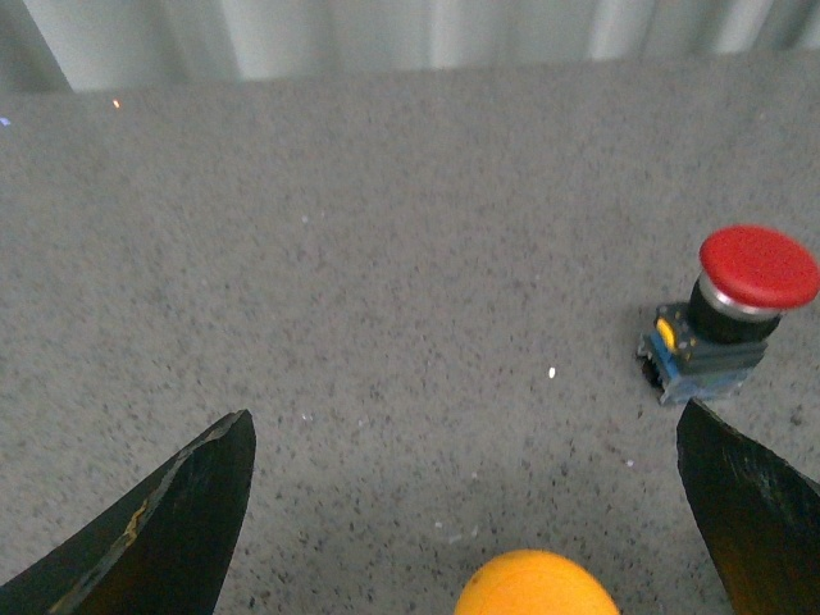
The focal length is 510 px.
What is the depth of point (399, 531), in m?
0.19
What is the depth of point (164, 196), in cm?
32.4
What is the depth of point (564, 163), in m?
0.34
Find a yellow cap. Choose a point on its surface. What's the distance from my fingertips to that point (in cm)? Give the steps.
Where the fingertips would meet: at (454, 422), depth ≈ 10.2 cm
Yellow cap: at (519, 582), depth ≈ 11.0 cm
Forward = object depth − fingertip depth = 11.0 − 10.2 = 0.8 cm
Right of the fingertips ≈ 1.5 cm
Down from the fingertips ≈ 3.7 cm
Distance = √(forward² + right² + down²) = √(0.8² + 1.5² + 3.7²) = 4.1 cm
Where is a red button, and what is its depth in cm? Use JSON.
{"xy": [759, 265], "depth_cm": 16.9}
